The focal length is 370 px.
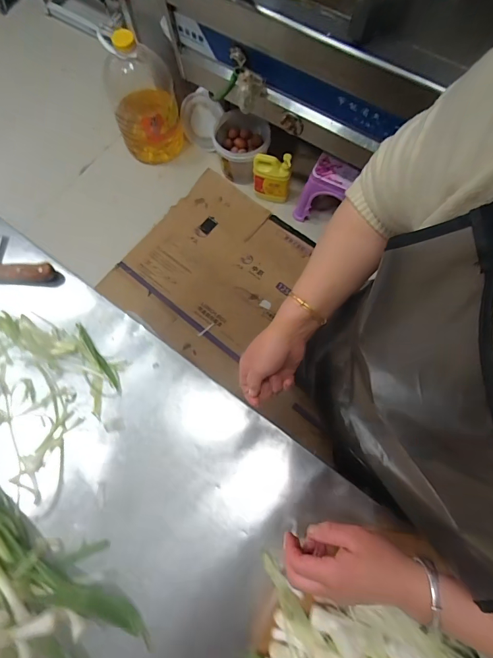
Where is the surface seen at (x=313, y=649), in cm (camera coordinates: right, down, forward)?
(8.0, 38.1, 44.5)

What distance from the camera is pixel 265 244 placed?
1.579m

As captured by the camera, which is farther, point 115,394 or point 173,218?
point 173,218

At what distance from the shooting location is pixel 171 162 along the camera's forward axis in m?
1.792

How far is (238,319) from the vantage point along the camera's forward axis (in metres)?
1.498

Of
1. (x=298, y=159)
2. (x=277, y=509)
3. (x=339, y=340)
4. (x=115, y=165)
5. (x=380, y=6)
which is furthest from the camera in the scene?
(x=115, y=165)

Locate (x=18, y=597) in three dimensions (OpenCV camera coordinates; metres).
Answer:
(-0.307, 0.363, 0.505)

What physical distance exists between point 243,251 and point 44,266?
1.005m

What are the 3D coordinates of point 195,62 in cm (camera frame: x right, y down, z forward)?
(-17.6, -92.1, 129.2)

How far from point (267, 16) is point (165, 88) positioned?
84.4 cm

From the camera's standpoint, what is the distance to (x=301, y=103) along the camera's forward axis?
3.813 feet

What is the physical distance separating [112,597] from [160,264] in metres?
1.237

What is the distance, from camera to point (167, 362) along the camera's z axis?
2.112 feet

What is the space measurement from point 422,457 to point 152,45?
1718 millimetres

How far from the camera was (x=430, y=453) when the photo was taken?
0.878 ft

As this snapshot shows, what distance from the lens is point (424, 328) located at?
0.250 meters

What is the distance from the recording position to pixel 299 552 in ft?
1.253

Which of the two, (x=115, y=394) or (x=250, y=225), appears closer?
(x=115, y=394)

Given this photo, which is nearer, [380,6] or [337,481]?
[337,481]

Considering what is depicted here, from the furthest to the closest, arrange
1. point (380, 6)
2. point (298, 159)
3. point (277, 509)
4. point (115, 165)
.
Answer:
point (115, 165) > point (298, 159) > point (380, 6) > point (277, 509)

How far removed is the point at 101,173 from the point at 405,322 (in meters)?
1.930

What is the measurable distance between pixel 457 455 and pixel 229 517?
16.65 inches

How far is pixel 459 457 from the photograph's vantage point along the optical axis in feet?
0.792
